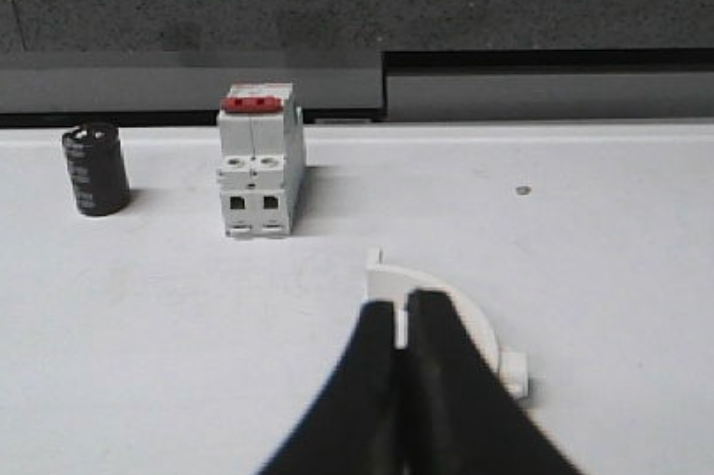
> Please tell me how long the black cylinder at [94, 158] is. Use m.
0.051 m
